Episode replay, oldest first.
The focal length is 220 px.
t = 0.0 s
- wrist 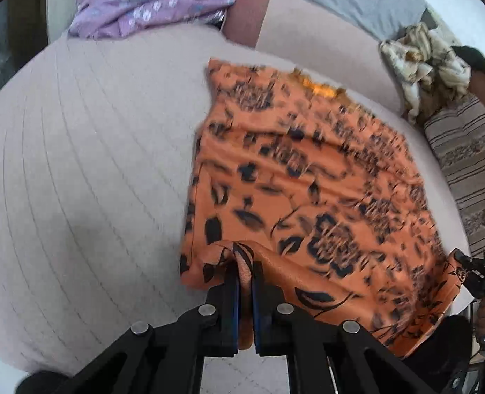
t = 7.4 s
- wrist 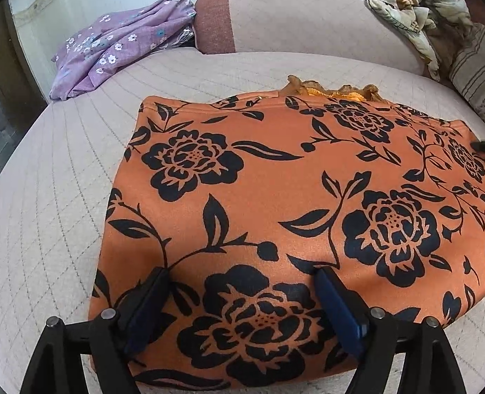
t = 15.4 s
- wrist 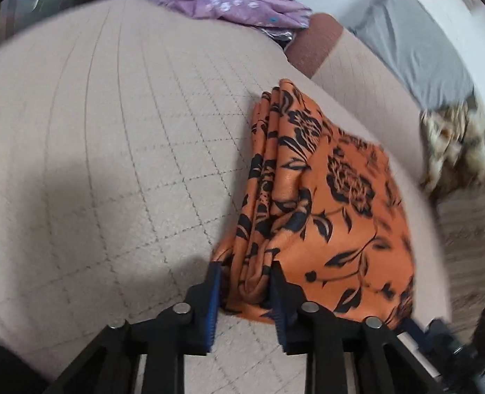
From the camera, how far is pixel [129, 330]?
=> 6 centimetres.
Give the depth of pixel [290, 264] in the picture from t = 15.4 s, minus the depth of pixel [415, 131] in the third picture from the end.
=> -52 centimetres.
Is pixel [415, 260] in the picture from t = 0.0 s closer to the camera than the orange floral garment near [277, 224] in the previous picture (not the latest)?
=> No.
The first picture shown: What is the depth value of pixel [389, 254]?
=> 23 centimetres.
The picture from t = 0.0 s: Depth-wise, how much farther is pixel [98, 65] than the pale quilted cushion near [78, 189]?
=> 11 centimetres.
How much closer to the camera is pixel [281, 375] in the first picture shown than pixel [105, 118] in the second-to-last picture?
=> 12 centimetres.
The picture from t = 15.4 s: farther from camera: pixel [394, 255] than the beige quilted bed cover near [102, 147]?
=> Yes.
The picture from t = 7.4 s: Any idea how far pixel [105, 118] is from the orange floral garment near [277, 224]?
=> 29 centimetres.
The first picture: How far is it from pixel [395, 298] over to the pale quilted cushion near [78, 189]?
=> 37 centimetres.
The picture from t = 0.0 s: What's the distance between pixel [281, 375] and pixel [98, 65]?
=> 52 centimetres.
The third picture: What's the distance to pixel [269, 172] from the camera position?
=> 16 centimetres.
